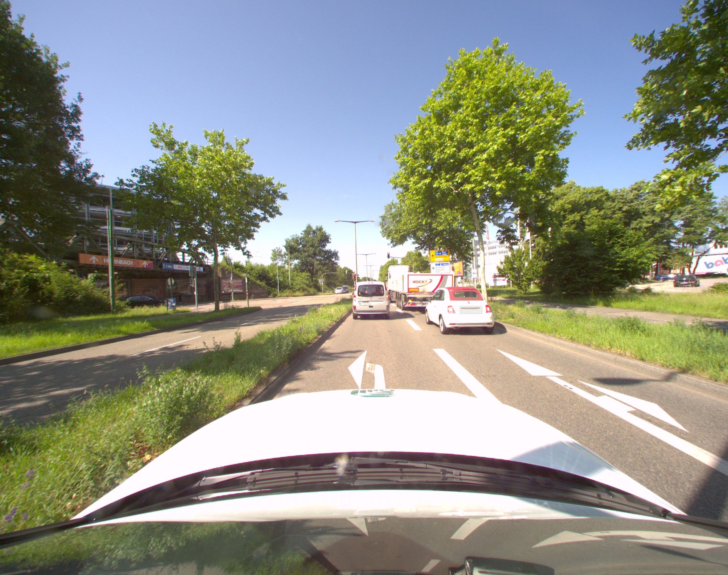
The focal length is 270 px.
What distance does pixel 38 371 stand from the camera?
6100 mm

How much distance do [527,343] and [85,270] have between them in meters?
49.5

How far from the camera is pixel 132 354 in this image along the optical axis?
24.2ft

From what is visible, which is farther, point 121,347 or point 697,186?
point 121,347

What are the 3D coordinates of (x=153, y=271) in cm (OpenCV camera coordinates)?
(-3005, -205, 3792)

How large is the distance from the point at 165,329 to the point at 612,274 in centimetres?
2445

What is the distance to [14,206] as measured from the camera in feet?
48.7

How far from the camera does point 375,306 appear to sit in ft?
40.6

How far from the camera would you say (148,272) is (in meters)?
40.8

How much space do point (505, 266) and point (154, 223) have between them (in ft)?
98.3

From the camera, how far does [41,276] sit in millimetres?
18810

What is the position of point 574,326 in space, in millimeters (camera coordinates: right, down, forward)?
(5788, 1118, 7690)

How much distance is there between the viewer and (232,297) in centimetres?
4391

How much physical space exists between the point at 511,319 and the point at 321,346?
23.0ft

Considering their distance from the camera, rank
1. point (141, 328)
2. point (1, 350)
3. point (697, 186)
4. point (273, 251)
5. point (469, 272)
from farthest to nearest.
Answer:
point (273, 251) → point (469, 272) → point (141, 328) → point (1, 350) → point (697, 186)

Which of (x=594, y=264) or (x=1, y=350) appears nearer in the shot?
(x=1, y=350)

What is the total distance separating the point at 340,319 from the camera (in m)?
11.7

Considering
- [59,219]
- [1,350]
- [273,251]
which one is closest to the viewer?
[1,350]

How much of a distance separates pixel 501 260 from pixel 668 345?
24.8m

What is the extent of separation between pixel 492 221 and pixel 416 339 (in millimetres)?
13111

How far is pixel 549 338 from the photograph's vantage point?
709 centimetres

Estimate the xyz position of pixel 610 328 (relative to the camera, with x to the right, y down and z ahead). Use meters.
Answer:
(5.59, 0.97, 6.32)

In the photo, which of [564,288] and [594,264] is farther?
[564,288]
